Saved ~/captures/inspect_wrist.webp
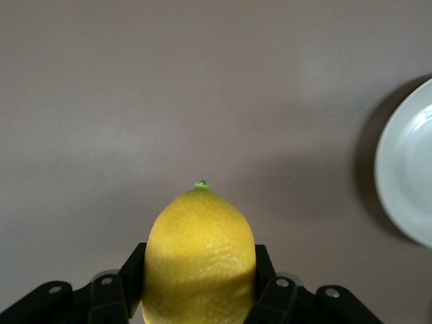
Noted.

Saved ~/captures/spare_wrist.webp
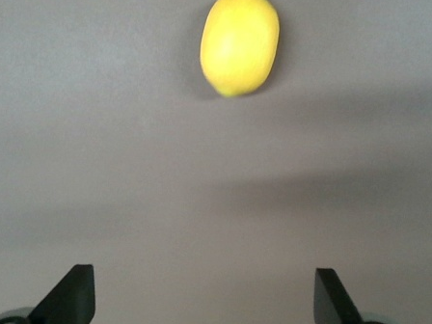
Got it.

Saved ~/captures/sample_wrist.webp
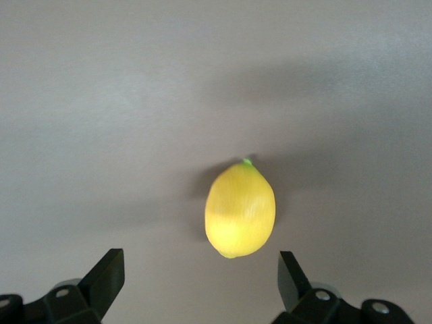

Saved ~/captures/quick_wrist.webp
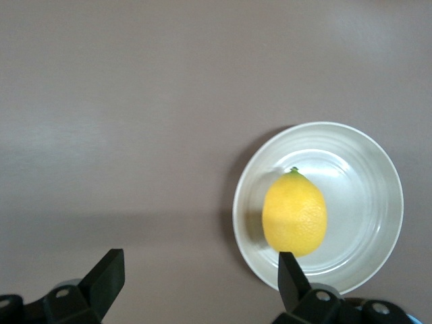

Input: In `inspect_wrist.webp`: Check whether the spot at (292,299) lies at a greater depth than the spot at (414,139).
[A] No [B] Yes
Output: [A] No
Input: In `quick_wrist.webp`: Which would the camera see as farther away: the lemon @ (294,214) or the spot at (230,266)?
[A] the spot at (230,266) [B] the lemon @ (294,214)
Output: [A] the spot at (230,266)
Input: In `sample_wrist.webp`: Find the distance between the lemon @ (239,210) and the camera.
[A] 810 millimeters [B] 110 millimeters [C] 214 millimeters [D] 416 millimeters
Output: [C] 214 millimeters
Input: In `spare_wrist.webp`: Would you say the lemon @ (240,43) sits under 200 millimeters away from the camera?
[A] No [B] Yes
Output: [A] No
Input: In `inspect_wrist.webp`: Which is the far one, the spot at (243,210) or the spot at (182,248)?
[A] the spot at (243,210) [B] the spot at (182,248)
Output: [A] the spot at (243,210)
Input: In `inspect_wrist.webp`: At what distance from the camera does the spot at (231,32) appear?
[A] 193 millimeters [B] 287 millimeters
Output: [B] 287 millimeters
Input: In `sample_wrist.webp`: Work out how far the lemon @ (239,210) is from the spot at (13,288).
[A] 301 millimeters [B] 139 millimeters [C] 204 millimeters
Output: [A] 301 millimeters
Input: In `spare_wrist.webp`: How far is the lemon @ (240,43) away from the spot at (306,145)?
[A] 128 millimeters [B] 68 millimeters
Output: [A] 128 millimeters
